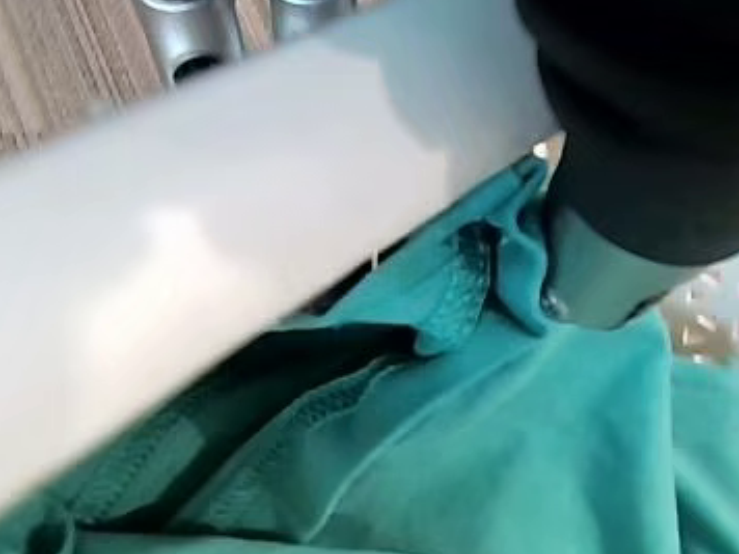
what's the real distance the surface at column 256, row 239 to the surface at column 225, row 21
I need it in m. 0.045 m.
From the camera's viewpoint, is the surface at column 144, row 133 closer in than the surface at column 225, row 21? Yes.
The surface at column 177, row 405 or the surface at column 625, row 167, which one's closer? The surface at column 625, row 167.
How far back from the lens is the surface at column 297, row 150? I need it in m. 0.082 m.
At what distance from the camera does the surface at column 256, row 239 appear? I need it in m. 0.082 m.
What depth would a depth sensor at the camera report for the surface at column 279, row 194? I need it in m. 0.082 m.
